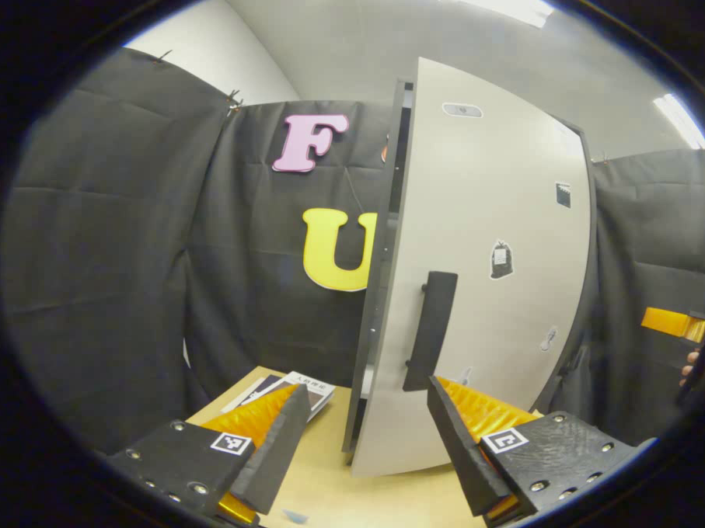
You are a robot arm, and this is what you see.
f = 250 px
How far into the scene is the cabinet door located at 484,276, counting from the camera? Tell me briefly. 31.9cm from the camera.
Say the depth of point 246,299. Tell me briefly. Close to 92.4cm.
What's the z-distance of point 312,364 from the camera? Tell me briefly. 90.5cm, roughly.
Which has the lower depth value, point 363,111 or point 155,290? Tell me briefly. point 155,290
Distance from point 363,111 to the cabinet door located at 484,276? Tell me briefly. Approximately 100.2cm.
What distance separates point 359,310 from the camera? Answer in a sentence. Point 359,310 sits about 87.1cm away.
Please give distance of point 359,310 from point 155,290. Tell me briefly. Looks like 80.5cm.
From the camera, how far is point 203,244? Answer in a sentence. It's roughly 91.6cm from the lens.
